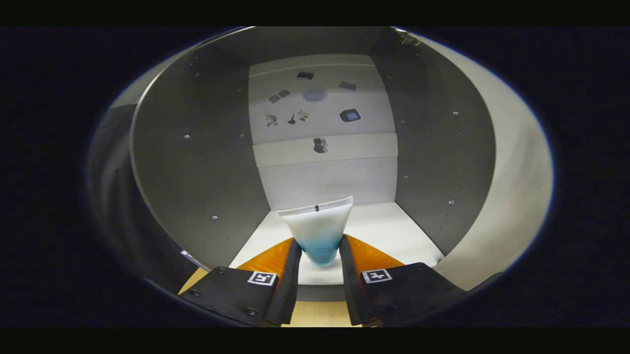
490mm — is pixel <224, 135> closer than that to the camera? yep
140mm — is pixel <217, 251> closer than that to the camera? nope
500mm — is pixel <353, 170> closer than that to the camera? yep
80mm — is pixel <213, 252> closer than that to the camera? nope
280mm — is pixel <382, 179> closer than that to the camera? nope
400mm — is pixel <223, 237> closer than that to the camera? yep
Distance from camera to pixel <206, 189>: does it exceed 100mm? yep
